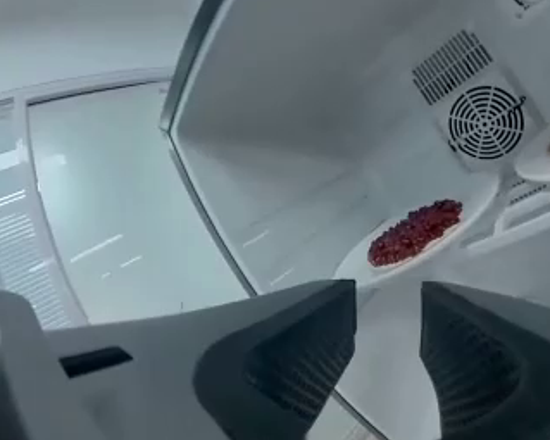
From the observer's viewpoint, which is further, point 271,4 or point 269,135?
point 269,135

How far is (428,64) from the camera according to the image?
8.40 inches

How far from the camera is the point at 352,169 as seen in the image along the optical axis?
33.0 centimetres

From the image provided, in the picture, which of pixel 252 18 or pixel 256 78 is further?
pixel 256 78

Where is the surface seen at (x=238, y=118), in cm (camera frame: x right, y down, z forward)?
(-3.9, -9.5, 25.0)

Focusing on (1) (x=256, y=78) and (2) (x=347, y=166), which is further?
(2) (x=347, y=166)

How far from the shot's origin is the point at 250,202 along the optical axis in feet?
0.841

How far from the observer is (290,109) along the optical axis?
278 mm

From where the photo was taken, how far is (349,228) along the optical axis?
29.5 centimetres

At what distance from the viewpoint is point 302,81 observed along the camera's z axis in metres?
0.235

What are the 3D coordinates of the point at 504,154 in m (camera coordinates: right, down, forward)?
(0.223, -0.057, 0.186)

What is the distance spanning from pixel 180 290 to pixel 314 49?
1378 mm

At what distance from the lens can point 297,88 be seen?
244mm

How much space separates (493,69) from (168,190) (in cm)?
155.8

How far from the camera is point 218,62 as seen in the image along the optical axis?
172 mm

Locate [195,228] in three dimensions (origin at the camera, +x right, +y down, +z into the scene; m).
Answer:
(-0.422, 0.051, 1.504)

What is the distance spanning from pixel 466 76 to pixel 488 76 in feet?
0.080

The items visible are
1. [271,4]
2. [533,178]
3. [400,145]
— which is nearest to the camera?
[533,178]

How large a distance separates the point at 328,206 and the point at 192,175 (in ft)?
0.471

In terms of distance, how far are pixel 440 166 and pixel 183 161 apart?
0.899ft

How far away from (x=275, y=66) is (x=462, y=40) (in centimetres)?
19.4

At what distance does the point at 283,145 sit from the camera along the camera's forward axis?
0.294 metres

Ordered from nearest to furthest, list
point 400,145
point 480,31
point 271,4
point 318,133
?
point 271,4
point 480,31
point 400,145
point 318,133
